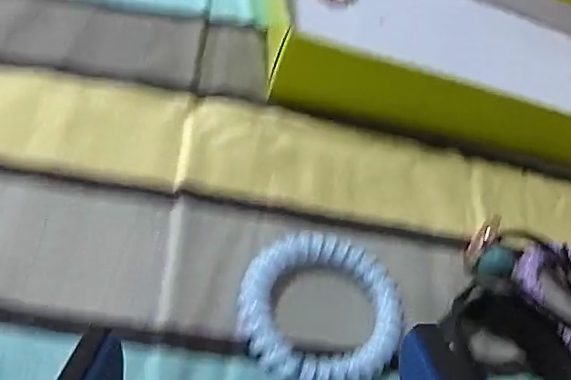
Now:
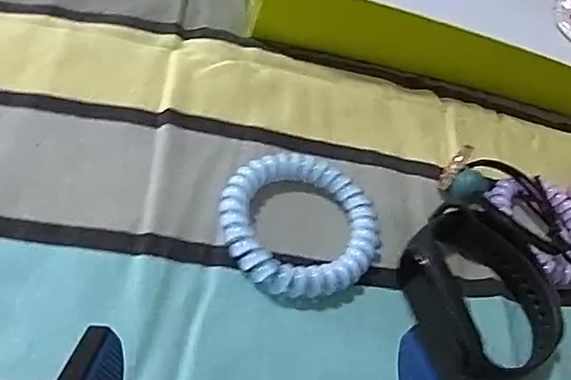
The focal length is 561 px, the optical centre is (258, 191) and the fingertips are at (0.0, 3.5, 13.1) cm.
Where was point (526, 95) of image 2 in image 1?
[551, 151]
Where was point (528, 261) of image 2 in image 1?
[555, 340]
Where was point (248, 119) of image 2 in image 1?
[268, 190]
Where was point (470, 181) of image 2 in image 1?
[497, 258]
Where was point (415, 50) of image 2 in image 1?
[440, 110]
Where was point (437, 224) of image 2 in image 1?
[463, 306]
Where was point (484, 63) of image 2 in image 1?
[509, 121]
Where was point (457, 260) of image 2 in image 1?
[482, 339]
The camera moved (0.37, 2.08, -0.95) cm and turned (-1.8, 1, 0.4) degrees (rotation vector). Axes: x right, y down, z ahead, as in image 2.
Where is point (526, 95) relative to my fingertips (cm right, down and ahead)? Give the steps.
In image 1: (551, 151)
Lens distortion: too large to triangulate
Estimated depth ≈ 25.7 cm
Right of the camera ≈ 13.5 cm
Down from the camera ≈ -4.8 cm
From the fingertips = (right, down, depth) - fingertips = (13.5, -4.8, 25.7) - (0.0, 3.5, 13.1) = (13.5, -8.3, 12.6) cm
Between the fingers? no
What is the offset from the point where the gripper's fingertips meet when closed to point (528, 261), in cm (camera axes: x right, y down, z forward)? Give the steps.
In image 1: (555, 340)
Lens distortion: too large to triangulate
Estimated depth ≈ 18.1 cm
Right of the camera ≈ 9.5 cm
Down from the camera ≈ 2.5 cm
From the fingertips = (right, down, depth) - fingertips = (9.5, 2.5, 18.1) - (0.0, 3.5, 13.1) = (9.5, -1.0, 5.0) cm
Between the fingers? no
